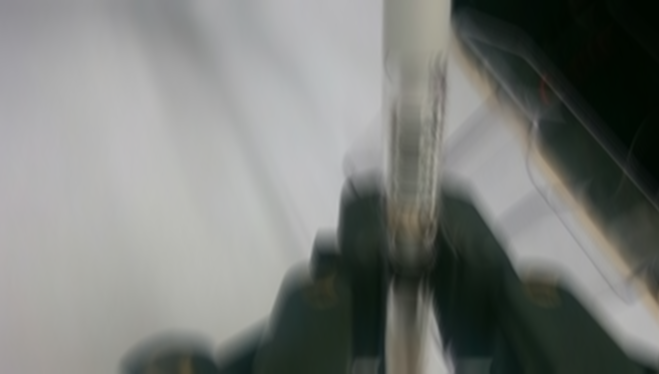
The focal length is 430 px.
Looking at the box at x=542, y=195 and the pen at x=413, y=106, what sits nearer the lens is the pen.
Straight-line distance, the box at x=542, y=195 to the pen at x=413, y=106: 0.11 m.
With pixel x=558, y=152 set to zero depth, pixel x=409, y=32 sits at -0.13 m.
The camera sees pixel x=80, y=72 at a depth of 0.20 m.
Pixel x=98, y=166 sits 0.17 m from the camera.
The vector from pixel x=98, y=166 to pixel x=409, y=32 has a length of 0.15 m.
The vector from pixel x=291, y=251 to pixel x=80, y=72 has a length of 0.12 m.
